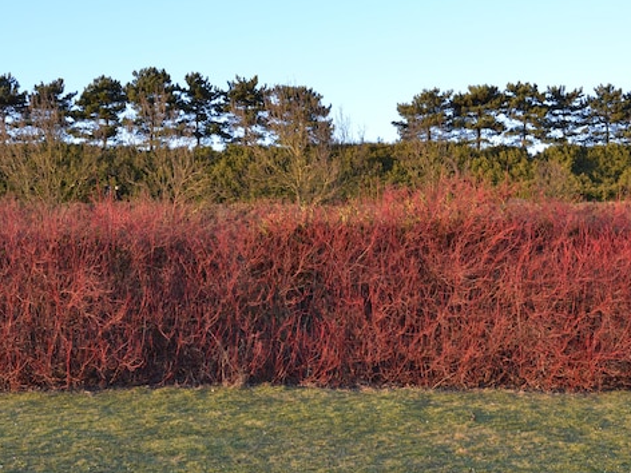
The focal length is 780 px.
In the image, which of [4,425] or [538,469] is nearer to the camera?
[538,469]

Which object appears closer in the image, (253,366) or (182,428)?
(182,428)

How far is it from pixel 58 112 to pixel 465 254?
15.8 metres

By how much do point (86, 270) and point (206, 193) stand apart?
457 inches

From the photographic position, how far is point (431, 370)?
756 centimetres

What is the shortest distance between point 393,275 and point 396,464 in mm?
3243

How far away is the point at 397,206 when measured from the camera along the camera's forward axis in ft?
26.8

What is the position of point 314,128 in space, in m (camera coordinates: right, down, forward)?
(-0.01, -2.78, 20.16)

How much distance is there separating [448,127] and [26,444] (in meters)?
21.9

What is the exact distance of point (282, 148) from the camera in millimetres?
19675

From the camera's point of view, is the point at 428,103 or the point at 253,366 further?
the point at 428,103

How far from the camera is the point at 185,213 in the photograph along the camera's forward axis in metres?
8.54

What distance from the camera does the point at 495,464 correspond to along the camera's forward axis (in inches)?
184

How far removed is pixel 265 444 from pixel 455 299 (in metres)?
3.02

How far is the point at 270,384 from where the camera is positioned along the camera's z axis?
754cm

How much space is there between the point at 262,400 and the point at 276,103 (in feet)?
48.6

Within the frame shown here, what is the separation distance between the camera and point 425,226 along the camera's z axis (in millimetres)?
7943

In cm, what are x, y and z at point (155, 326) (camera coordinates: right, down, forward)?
(-156, 88, 767)

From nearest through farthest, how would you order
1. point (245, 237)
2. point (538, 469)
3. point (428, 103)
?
point (538, 469), point (245, 237), point (428, 103)

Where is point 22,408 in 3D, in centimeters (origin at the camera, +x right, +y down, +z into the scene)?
(-245, 144, 660)

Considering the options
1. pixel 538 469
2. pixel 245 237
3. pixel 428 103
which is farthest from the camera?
pixel 428 103

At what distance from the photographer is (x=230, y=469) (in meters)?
4.59

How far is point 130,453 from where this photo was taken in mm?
4997
